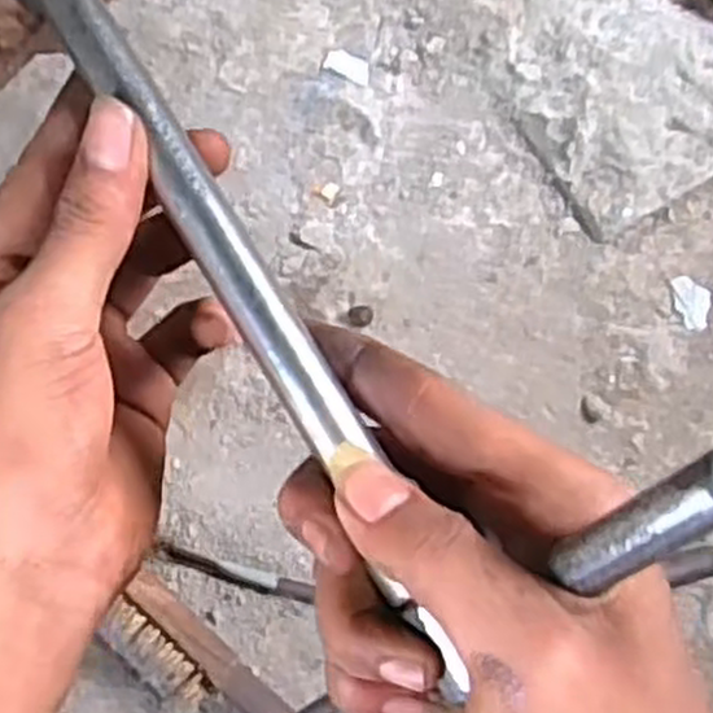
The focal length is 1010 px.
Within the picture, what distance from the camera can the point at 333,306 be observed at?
681 mm

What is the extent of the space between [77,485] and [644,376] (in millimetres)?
498

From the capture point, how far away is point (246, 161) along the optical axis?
700 millimetres

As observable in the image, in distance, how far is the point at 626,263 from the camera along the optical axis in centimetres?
69.9

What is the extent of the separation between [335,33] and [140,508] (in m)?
0.519

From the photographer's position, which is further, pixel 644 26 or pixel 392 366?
pixel 644 26

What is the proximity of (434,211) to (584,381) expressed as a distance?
15.3 cm

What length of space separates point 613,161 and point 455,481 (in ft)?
1.656

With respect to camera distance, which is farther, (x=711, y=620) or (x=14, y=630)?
(x=711, y=620)

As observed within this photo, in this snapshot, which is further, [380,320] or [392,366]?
[380,320]

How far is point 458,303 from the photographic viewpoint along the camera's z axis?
0.689 metres

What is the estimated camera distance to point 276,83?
2.362 feet

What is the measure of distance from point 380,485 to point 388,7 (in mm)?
566

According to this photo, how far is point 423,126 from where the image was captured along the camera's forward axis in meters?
0.716

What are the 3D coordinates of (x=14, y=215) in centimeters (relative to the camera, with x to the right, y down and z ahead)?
(-9.2, -3.7, 27.2)

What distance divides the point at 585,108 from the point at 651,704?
0.559 meters

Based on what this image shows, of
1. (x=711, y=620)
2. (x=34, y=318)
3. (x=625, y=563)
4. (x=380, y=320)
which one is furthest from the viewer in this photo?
(x=380, y=320)

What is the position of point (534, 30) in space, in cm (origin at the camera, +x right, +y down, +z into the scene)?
(12.0, -21.9, 72.3)

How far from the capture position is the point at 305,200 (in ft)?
2.288

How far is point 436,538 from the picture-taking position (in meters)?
0.218

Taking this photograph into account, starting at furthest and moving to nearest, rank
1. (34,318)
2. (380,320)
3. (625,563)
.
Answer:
(380,320), (34,318), (625,563)

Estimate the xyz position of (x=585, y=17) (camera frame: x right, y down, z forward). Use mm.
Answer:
(154, -227, 723)

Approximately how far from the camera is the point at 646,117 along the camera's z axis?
708 millimetres
